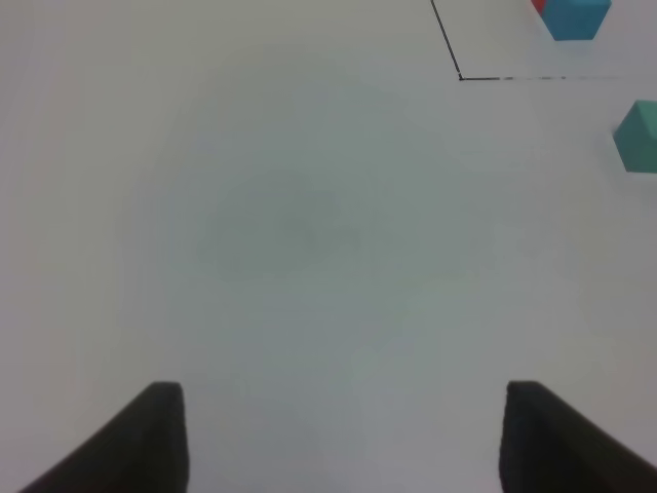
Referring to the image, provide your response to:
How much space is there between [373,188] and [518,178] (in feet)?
0.379

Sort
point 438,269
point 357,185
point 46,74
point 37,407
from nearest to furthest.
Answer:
1. point 37,407
2. point 438,269
3. point 357,185
4. point 46,74

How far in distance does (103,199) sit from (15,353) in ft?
0.392

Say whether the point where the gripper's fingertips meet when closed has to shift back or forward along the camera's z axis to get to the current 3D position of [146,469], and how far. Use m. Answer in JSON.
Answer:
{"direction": "back", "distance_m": 0.025}

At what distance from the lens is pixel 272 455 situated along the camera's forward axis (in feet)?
1.121

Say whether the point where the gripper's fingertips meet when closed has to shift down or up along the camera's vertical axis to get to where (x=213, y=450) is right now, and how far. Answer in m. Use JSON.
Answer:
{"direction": "down", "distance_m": 0.078}

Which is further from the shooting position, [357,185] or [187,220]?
[357,185]

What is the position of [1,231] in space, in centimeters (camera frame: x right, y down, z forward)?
(-21.5, -1.2, 40.7)

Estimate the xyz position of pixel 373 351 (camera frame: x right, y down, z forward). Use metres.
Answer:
(0.024, 0.062, 0.384)

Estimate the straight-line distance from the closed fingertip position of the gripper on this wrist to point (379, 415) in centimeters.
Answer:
24.7

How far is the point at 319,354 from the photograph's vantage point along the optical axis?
1.243ft

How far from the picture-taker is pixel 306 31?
1.828ft

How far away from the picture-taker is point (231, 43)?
1.765 ft

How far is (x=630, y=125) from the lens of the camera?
0.500 meters

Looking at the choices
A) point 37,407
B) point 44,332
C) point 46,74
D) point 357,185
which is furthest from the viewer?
point 46,74

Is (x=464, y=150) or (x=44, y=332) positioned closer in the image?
(x=44, y=332)

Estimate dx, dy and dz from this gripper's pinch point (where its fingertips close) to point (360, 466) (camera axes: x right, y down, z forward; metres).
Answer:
(0.011, 0.088, 0.219)

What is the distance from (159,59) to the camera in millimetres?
517

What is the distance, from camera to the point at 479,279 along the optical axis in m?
0.423

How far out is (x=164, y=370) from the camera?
1.194ft

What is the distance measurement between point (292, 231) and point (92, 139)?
16.6cm

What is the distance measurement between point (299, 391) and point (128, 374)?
0.098 m

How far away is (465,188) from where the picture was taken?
1.540ft

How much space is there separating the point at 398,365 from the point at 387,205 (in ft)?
0.411

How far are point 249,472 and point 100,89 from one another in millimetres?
320

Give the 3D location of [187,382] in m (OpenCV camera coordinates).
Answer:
(-0.085, 0.076, 0.361)
